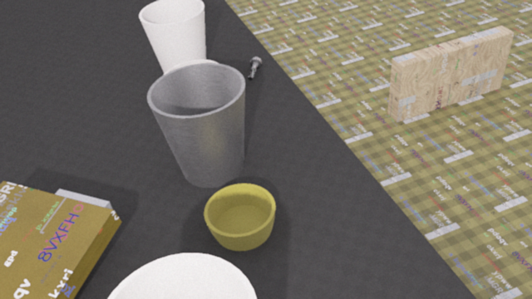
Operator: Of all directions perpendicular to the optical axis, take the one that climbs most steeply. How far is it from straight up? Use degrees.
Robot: 40
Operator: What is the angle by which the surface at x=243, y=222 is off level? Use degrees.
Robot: 0
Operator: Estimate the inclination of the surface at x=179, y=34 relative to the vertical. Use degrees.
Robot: 8
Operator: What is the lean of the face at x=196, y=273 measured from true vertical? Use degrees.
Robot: 0
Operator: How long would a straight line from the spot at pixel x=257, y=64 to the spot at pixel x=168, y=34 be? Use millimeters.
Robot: 113
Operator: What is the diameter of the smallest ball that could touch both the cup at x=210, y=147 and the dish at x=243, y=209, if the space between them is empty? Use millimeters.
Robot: 24
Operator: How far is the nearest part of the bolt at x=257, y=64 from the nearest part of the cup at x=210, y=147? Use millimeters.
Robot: 115
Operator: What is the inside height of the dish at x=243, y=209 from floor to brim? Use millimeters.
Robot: 20
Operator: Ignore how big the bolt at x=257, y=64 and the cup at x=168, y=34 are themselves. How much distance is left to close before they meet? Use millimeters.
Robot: 56
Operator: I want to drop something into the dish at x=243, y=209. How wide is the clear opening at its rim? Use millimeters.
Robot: 52
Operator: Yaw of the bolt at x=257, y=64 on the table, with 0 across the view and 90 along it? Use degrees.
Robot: 79
